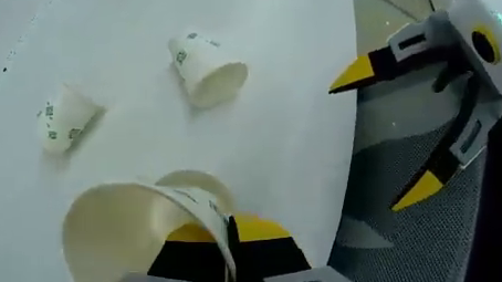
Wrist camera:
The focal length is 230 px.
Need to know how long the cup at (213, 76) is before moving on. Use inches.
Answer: 3.6 inches
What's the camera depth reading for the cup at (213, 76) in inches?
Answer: 9.3 inches
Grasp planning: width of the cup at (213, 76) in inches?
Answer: 2.3 inches
